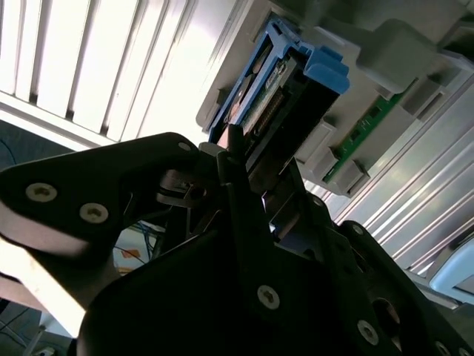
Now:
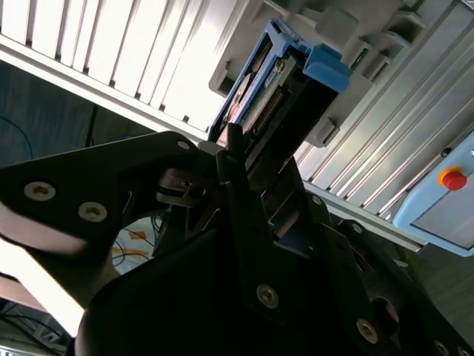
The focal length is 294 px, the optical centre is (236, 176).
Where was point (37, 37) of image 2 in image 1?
out of view
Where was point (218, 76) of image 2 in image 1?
[208, 109]
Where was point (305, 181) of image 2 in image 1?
hidden
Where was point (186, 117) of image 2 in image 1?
hidden
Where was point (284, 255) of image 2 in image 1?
on the gripper
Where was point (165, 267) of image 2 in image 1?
on the gripper
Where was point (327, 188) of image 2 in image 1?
hidden
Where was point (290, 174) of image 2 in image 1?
on the gripper
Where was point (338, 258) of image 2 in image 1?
on the gripper
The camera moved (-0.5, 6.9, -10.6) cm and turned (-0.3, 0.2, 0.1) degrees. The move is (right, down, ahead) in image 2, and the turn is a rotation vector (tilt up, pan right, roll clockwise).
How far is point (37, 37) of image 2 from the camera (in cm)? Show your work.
In image 1: out of view, so can't triangulate
Depth by eye ≈ 40.2 cm
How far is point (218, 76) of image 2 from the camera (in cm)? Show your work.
In image 1: (208, 109)
Lens distortion: small
With the camera's turn undone = (208, 109) rotated by (0.3, -0.2, -0.1) degrees = (207, 107)
Shift in y = 107 − 76 = 31 px
Pixels from centre = 107 − 176 = -69 px
Depth = (focal length × move down − pixels from centre × move ahead) ÷ shift = (294 × 6.9 − (-69) × (-10.6)) ÷ 31 = (2028.6 − 731.4) ÷ 31 = 1297.2 ÷ 31 = 41.8 cm
